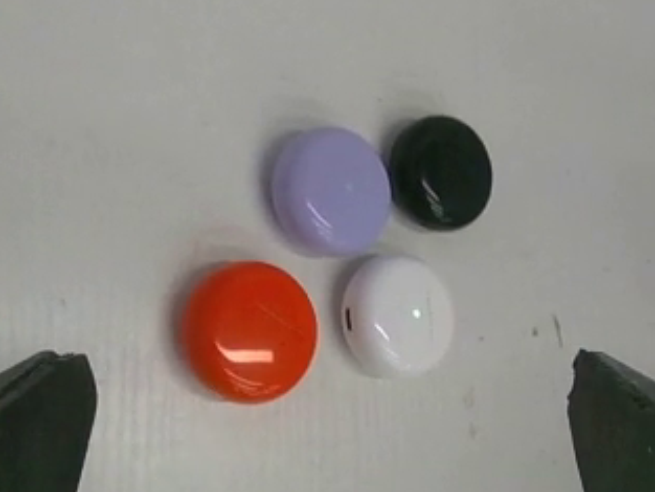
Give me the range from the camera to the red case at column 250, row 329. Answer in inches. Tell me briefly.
Close to 10.7 in.

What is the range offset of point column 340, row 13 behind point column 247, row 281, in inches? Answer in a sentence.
The gap is 2.5 in.

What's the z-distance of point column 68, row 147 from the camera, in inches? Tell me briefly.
Roughly 10.5 in.

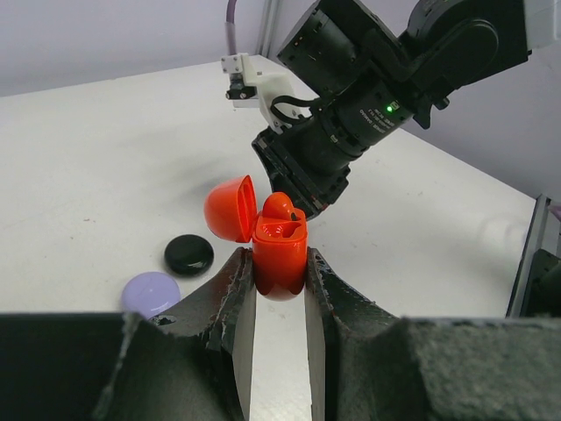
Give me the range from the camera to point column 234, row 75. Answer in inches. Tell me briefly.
Close to 13.0 in.

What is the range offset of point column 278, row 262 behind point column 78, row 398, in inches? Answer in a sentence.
The gap is 3.6 in.

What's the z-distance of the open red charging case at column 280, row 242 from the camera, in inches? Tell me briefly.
Roughly 4.7 in.

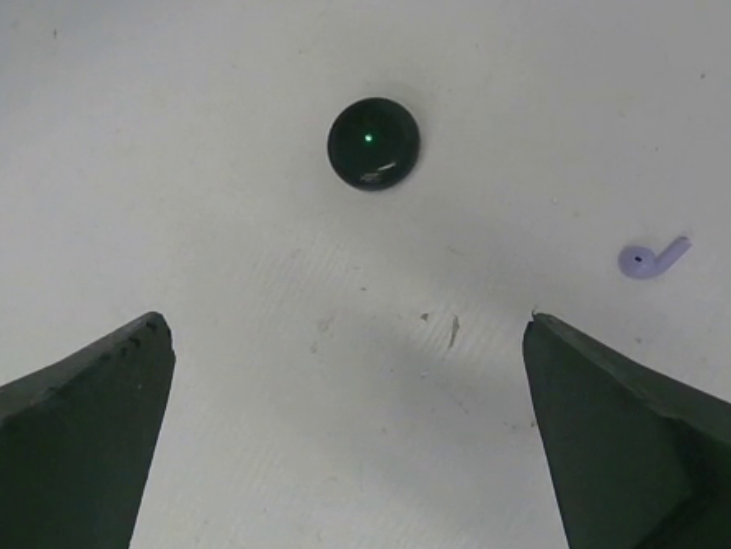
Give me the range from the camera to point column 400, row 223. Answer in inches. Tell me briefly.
Close to 13.2 in.

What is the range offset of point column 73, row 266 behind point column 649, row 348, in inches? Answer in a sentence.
The gap is 3.2 in.

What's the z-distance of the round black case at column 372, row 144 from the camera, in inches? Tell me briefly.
Roughly 12.8 in.

